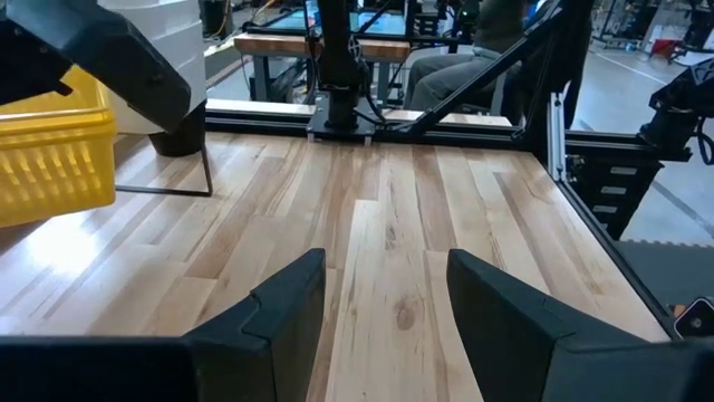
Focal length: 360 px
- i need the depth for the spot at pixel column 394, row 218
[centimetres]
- Its depth is about 49.7 cm.
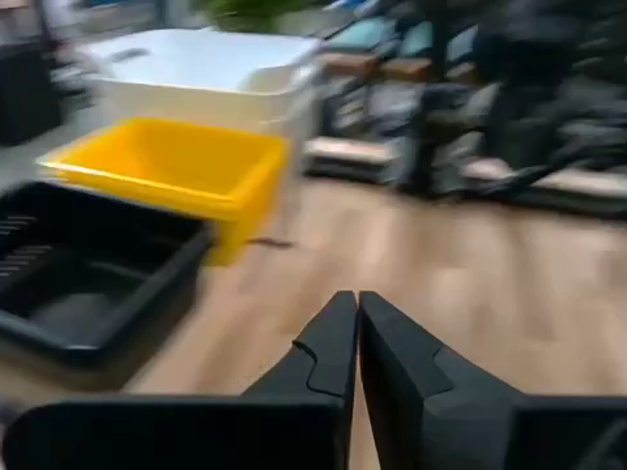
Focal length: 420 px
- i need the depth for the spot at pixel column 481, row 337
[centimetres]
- Its depth is about 47.0 cm.
